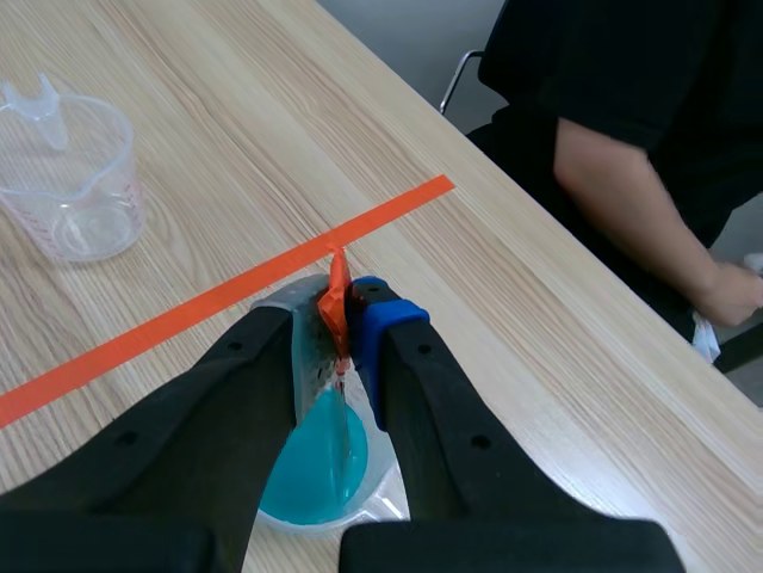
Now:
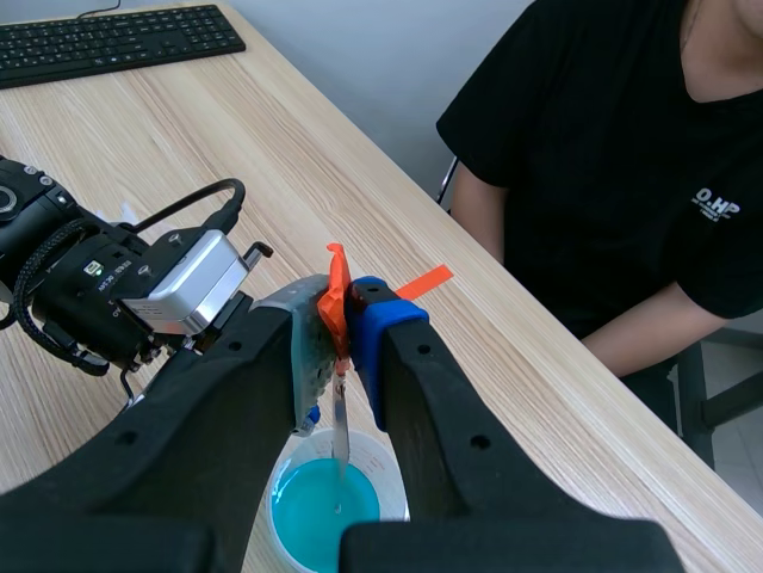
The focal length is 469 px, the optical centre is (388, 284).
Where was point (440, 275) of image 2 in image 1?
[439, 186]
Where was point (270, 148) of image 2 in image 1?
[238, 43]
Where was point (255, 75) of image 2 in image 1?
out of view
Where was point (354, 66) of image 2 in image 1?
out of view
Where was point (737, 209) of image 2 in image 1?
out of view
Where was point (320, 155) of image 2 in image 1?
[298, 53]
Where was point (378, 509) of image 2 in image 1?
[367, 445]
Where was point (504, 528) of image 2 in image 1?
on the gripper
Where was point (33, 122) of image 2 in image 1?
out of view
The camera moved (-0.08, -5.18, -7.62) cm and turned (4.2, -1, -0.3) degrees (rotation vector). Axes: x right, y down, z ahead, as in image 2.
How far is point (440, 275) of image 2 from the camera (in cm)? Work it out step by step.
Match in image 1: (439, 186)
Lens distortion: small
With the camera's turn undone = (439, 186) rotated by (-4.2, 1, 0.3) degrees = (447, 222)
Disparity in y = 222 - 275 = -53 px
Pixels from centre = 222 - 284 = -62 px
Depth = (focal length * move down - pixels from centre * move ahead) / disparity = (469 * (-5.18) - (-62) * (-7.62)) / (-53) = (-2429.42 - 472.44) / (-53) = -2901.86 / (-53) = 54.8 cm
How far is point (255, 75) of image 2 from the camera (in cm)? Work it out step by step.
Match in image 1: out of view, so can't triangulate
Depth by eye ~ 69.4 cm
